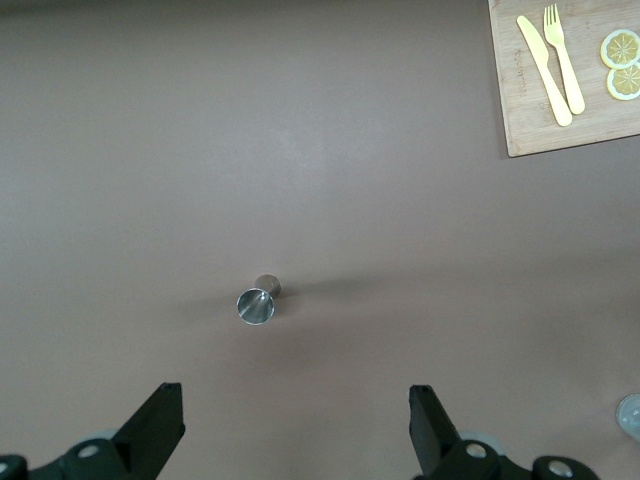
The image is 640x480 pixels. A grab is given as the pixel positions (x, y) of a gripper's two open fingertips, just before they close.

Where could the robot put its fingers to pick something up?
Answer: [[236, 289], [281, 312]]

